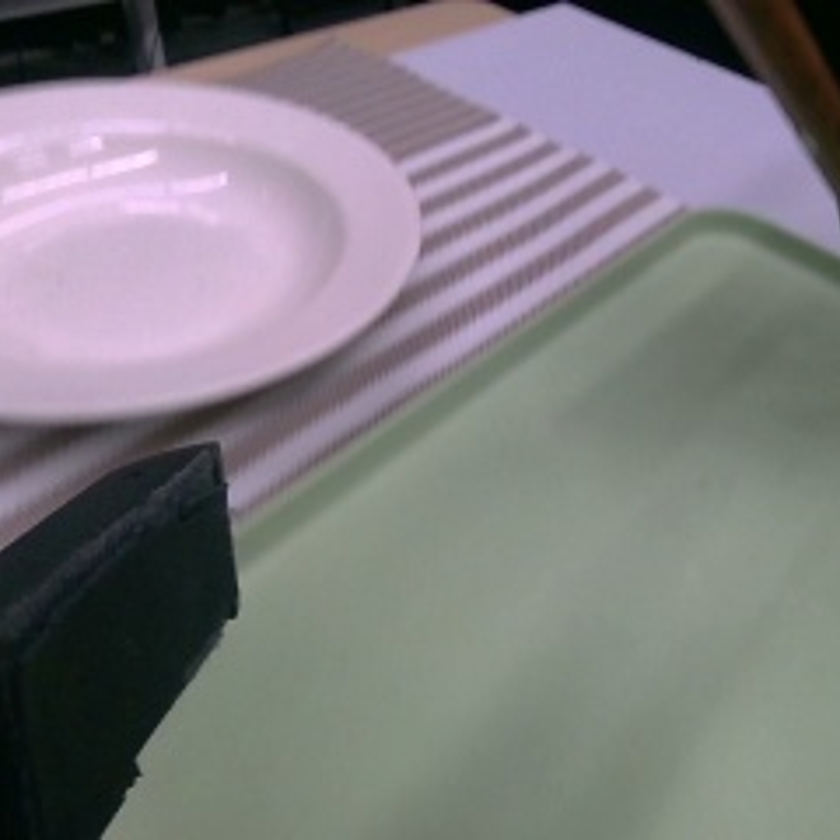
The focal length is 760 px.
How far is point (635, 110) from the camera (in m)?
0.481
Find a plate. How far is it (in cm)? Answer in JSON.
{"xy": [92, 253], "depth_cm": 30.1}
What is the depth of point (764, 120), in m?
0.500
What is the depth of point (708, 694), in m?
0.215
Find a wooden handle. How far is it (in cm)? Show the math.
Location: (792, 47)
Opposite edges: (789, 114), (836, 84)
Apparent span = √((836 - 789)² + (114 - 84)²) = 56 px
True span ≈ 1.2 cm
Distance = focal length × true span / apparent span = 760 × 1.2 / 56 = 16.3 cm
